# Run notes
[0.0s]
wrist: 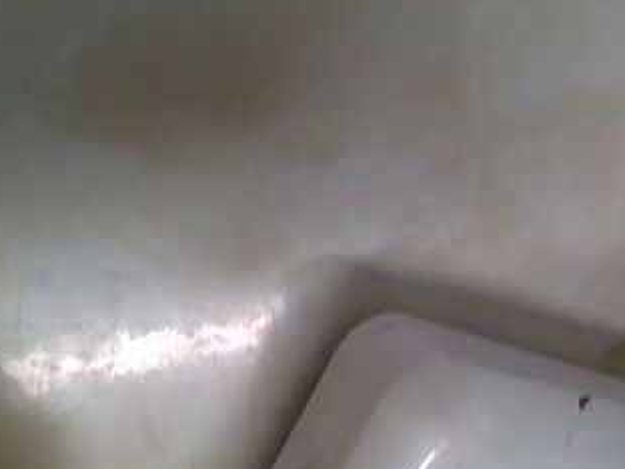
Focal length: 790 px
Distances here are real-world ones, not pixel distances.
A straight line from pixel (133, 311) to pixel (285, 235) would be 0.021 m long.
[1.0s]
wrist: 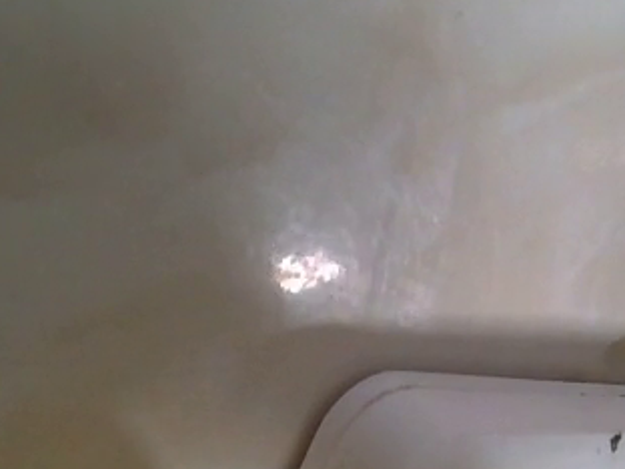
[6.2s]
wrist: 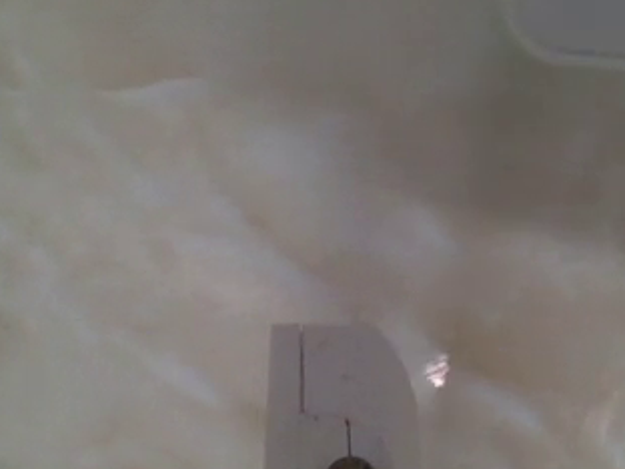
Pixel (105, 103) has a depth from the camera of 0.151 m.
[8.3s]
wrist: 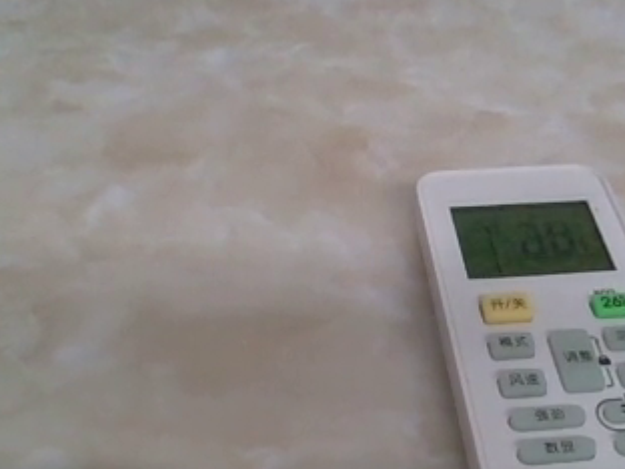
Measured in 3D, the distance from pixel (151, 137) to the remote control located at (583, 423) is 0.167 m.
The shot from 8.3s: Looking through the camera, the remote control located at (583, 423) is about 0.162 m away.
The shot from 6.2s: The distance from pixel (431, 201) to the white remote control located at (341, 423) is 0.055 m.
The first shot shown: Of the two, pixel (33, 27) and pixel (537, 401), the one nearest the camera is pixel (33, 27).
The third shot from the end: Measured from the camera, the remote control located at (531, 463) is 0.087 m away.
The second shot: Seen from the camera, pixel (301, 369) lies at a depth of 0.083 m.
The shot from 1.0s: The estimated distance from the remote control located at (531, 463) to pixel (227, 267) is 0.042 m.
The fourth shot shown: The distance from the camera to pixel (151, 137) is 0.265 m.
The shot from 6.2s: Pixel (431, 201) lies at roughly 0.125 m from the camera.
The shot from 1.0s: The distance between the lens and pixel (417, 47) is 0.074 m.
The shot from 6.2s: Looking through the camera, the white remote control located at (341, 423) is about 0.078 m away.
